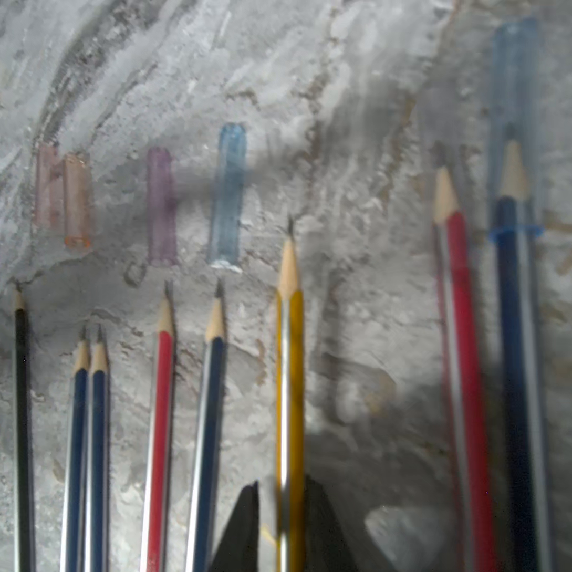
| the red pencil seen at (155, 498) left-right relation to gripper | left |
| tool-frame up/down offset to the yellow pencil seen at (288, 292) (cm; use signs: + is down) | -4 |
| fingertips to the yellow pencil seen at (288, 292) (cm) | 6 |
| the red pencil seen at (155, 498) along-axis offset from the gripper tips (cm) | 2 |
